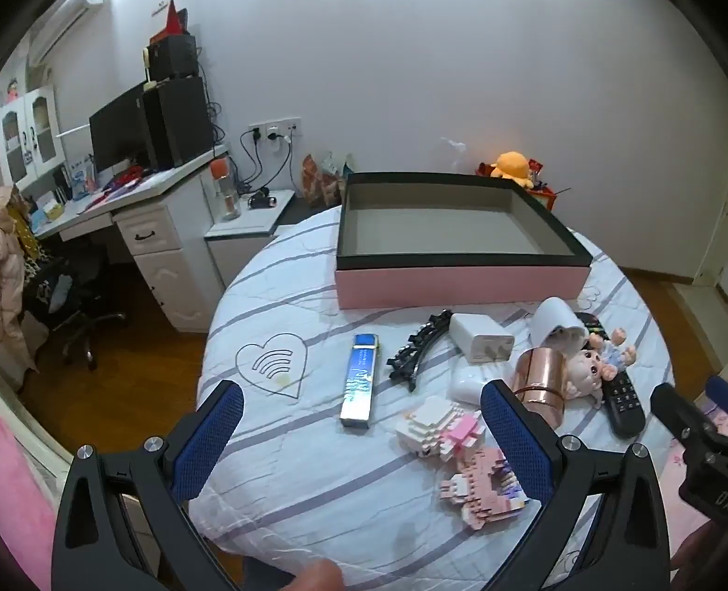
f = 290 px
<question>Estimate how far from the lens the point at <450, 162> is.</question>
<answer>approx. 106.1 centimetres</answer>
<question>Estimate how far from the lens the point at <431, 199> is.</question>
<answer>approx. 44.1 centimetres</answer>
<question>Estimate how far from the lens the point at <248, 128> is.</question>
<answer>approx. 107.3 centimetres</answer>
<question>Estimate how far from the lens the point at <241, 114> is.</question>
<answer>approx. 103.3 centimetres</answer>
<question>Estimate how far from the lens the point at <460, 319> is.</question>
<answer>approx. 23.6 centimetres</answer>
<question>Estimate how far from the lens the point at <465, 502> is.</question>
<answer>approx. 13.1 centimetres</answer>
